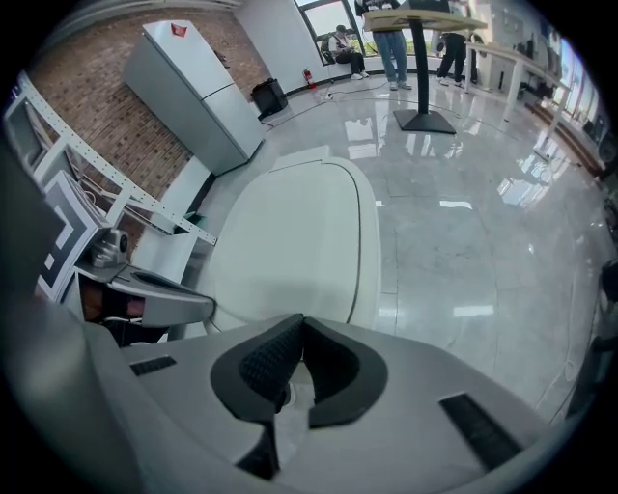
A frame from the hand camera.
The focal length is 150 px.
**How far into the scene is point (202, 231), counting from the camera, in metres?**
approx. 0.753 m

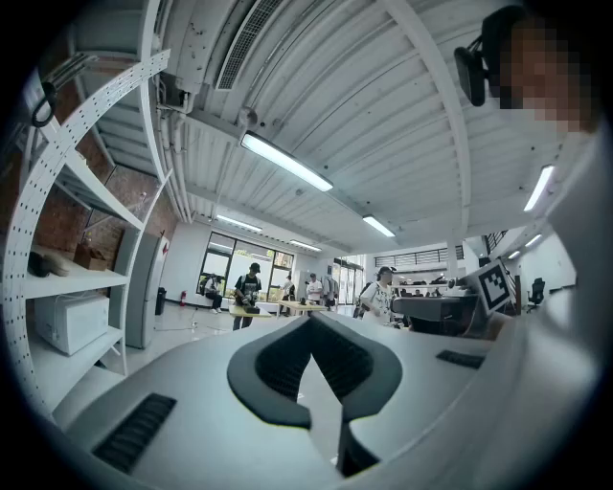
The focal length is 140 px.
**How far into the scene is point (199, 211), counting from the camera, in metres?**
approx. 3.702 m

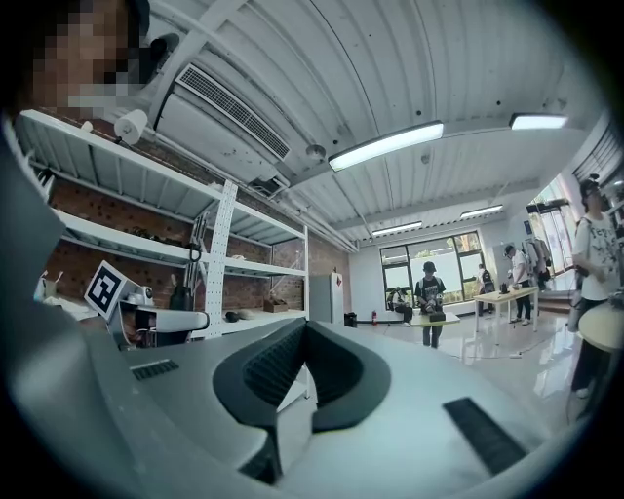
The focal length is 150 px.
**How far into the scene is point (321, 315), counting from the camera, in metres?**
approx. 2.188 m

